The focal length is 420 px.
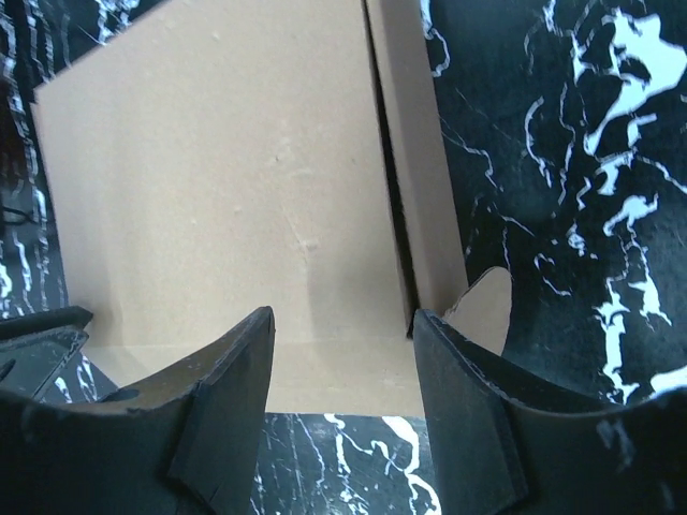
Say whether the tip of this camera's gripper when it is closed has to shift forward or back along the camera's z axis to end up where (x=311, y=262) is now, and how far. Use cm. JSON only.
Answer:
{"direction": "forward", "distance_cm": 3.4}

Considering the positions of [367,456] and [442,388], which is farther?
[367,456]

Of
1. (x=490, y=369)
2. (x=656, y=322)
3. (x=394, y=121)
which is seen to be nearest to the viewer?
(x=490, y=369)

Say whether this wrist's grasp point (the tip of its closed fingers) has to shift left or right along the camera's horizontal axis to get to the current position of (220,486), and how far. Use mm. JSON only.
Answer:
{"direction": "left", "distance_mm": 24}

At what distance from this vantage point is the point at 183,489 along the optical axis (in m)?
0.068

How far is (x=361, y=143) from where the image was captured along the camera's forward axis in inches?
6.50

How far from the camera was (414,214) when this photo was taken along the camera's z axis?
0.537ft

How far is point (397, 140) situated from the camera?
16.2 cm

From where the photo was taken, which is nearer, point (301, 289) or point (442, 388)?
point (442, 388)

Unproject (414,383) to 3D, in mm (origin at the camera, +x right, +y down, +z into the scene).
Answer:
(28, 50, 174)

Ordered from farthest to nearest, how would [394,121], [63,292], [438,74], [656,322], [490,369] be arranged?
[63,292]
[438,74]
[656,322]
[394,121]
[490,369]

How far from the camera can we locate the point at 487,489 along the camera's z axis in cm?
7.2

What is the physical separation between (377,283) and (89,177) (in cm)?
20.9

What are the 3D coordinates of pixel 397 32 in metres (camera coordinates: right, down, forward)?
(0.021, -0.097, 0.176)

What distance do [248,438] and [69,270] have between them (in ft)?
0.815

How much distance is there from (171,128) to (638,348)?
0.251 meters

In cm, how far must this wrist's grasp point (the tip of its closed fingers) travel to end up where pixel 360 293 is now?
2.5

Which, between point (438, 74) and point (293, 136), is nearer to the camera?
point (293, 136)

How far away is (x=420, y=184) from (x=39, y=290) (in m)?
0.449

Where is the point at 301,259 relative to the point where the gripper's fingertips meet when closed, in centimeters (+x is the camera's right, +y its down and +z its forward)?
(-1.9, -2.1, 3.7)

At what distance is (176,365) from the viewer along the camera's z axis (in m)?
0.094

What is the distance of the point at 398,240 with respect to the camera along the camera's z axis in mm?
163

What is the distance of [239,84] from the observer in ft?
0.638

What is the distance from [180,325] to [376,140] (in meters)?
0.152

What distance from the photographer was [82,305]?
28.5cm

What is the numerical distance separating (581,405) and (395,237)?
104 millimetres

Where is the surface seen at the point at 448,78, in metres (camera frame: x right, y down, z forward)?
(0.051, -0.093, 0.213)
